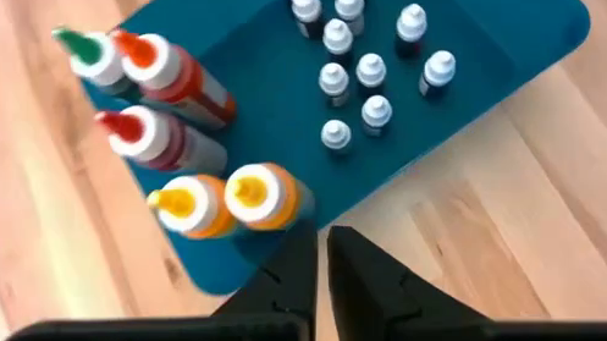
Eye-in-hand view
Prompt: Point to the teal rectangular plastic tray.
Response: (507,12)

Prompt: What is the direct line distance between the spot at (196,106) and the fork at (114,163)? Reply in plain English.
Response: I can't find the fork in this picture.

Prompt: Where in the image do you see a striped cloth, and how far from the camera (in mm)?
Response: I don't see the striped cloth anywhere in the frame.

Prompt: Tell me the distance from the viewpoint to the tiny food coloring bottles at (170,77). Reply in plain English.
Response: I'd estimate 215 mm.

